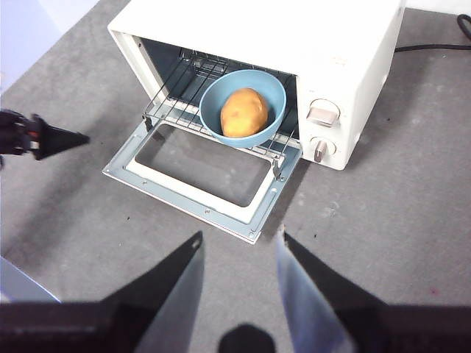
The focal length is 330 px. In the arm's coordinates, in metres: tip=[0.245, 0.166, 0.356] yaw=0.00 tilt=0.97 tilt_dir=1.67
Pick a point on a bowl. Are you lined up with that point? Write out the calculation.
Bowl: at (269, 89)
Where the gripper would land if lowered straight down: (275, 347)
Offset right in the picture: about 0.013 m
Offset up in the picture: about 0.307 m
Picture right, in the arm's axes = (cos(yaw), sin(yaw)) = (cos(0.00), sin(0.00)) = (1.000, 0.000)
Picture up, in the arm's axes = (-sin(yaw), cos(yaw)) = (0.000, 1.000)
Move = offset right * picture right + offset up * picture up = 0.013 * (1.000, 0.000) + 0.307 * (0.000, 1.000) = (0.013, 0.307) m
Target = tip + move = (0.245, 0.166) + (0.013, 0.307) = (0.258, 0.473) m
Distance to move = sqrt(0.013^2 + 0.307^2) = 0.307 m
Lined up (within 0.02 m)? 0.307 >= 0.02, so no
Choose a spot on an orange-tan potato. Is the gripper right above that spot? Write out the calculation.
Orange-tan potato: at (244, 112)
Where the gripper would land if lowered straight down: (275, 347)
Offset right in the picture: about -0.023 m
Offset up in the picture: about 0.271 m
Picture right, in the arm's axes = (cos(yaw), sin(yaw)) = (cos(0.00), sin(0.00)) = (1.000, 0.000)
Picture up, in the arm's axes = (-sin(yaw), cos(yaw)) = (0.000, 1.000)
Move = offset right * picture right + offset up * picture up = -0.023 * (1.000, 0.000) + 0.271 * (0.000, 1.000) = (-0.023, 0.271) m
Target = tip + move = (0.245, 0.166) + (-0.023, 0.271) = (0.222, 0.437) m
Distance to move = sqrt((-0.023)^2 + 0.271^2) = 0.272 m
Lined up (within 0.02 m)? 0.272 >= 0.02, so no
